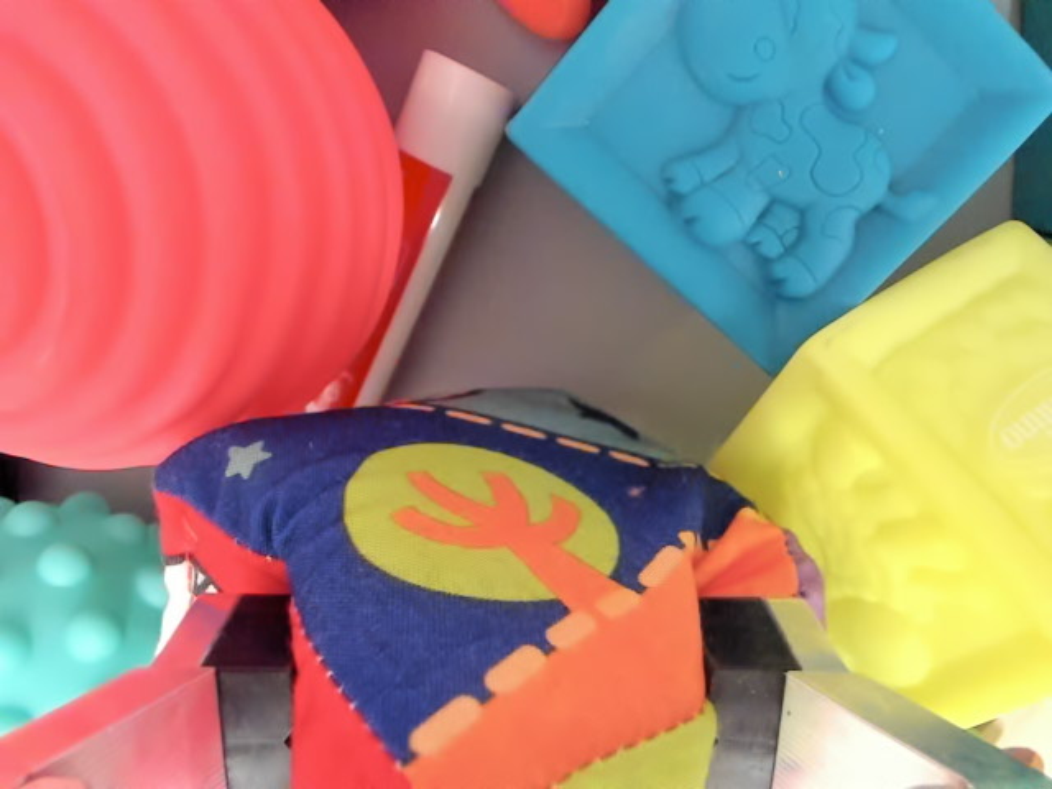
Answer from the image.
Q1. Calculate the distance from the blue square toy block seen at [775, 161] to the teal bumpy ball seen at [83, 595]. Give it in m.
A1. approx 0.130 m

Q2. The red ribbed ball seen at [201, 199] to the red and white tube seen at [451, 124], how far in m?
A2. Around 0.059 m, point to point.

